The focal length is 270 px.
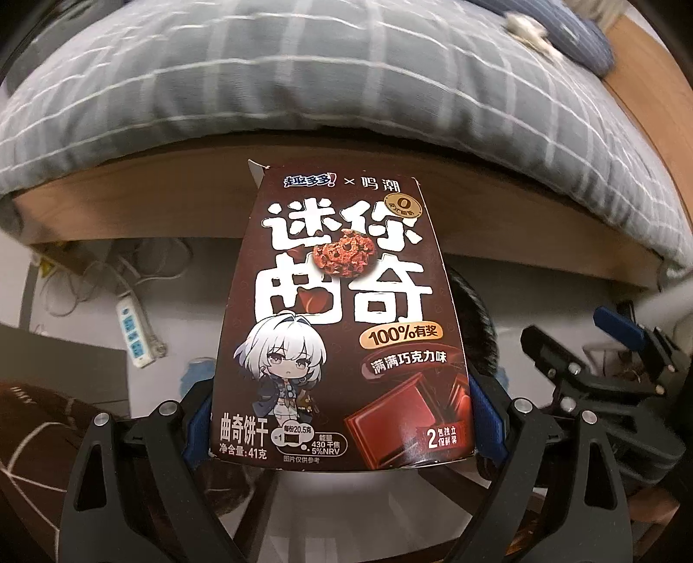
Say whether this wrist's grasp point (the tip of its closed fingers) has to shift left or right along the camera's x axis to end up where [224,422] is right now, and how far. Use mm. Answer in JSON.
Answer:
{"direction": "left", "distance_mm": 40}

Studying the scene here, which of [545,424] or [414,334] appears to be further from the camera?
[414,334]

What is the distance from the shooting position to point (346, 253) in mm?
113

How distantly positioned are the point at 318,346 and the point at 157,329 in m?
0.610

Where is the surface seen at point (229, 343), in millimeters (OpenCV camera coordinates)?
(-42, 21, 90)

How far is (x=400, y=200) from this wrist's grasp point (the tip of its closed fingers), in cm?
8.4

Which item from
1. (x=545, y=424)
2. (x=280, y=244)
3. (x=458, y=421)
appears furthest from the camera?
(x=280, y=244)

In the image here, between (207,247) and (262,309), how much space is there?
0.576m

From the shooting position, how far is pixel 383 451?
0.073 meters

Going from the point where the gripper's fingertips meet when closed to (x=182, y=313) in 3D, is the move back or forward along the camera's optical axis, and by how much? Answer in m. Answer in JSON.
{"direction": "forward", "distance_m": 0.400}

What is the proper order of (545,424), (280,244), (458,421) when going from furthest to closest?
(280,244), (458,421), (545,424)

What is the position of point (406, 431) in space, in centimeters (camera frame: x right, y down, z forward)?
(2.1, 4.8, 7.7)

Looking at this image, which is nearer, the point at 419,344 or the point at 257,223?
the point at 419,344

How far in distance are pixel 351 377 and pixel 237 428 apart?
0.043m

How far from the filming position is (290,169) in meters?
0.141

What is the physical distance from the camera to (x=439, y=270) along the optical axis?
112mm

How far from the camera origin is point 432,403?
0.269 feet

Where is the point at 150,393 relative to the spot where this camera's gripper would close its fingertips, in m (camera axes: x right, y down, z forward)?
(-0.443, 0.214, 0.322)

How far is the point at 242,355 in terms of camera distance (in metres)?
0.088

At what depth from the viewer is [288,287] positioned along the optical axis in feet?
0.337

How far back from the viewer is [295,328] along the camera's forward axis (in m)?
0.094

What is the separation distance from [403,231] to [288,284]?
58mm

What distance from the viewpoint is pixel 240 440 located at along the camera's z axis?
71mm

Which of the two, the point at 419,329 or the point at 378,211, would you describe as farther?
the point at 378,211

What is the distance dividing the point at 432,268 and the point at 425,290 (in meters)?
0.012

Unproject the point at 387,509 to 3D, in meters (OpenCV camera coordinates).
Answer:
(0.067, 0.347, 0.299)
